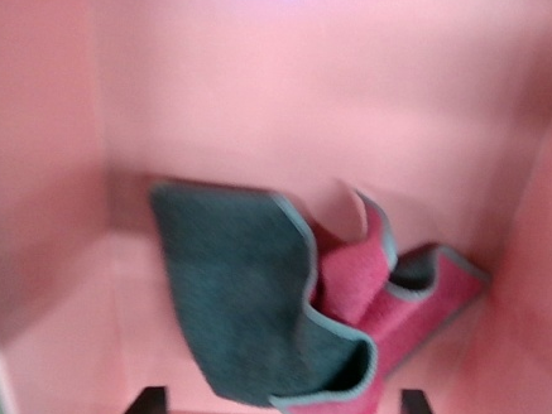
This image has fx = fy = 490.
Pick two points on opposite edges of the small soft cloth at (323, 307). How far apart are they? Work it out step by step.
Actual span: about 16.5 cm
Opposite edges: (173, 297), (454, 316)
Span in pixels = sqrt((454 - 173)^2 + (316 - 297)^2) = 282 px
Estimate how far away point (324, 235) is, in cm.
27.2
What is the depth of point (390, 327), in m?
0.27
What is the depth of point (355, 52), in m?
0.22
